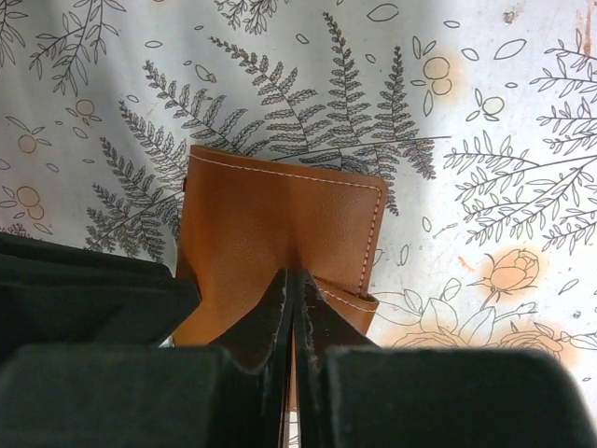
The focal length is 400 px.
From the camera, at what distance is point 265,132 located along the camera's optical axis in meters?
0.159

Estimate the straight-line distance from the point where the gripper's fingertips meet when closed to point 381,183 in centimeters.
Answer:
4.8

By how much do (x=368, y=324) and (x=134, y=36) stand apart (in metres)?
0.148

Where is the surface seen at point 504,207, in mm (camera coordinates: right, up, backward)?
(78, 6, -153)

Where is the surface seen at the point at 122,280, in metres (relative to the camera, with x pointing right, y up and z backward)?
(-0.058, -0.019, -0.132)

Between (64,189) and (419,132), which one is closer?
(419,132)

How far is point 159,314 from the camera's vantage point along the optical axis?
0.146 meters

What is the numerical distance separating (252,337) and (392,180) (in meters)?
0.096

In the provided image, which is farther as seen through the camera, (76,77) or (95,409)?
(76,77)

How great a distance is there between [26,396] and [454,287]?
0.159m

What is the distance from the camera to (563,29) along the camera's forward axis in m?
0.135

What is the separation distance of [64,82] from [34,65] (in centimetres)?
1.4

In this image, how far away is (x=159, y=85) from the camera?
160 millimetres

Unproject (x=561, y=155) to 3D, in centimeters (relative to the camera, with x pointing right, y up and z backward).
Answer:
(9.5, 2.5, -14.5)

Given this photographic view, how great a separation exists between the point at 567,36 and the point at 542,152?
39 mm

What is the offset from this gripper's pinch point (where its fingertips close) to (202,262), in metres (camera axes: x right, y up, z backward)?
(-0.037, 0.004, -0.012)

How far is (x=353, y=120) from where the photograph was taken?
0.501 ft

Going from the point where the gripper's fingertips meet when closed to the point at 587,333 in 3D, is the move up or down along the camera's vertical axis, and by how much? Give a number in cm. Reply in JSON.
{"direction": "down", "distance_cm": 2.4}

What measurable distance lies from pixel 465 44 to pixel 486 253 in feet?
0.256

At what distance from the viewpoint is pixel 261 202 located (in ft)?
0.501

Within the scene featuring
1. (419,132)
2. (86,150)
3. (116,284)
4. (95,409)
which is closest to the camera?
(95,409)

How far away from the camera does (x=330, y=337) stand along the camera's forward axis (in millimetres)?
83

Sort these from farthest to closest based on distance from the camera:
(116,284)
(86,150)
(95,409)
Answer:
(86,150)
(116,284)
(95,409)

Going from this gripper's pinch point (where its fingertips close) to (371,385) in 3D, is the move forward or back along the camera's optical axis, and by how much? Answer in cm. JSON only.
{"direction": "back", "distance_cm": 11.8}

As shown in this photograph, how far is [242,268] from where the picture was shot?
6.21 inches

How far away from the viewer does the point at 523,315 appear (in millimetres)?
164
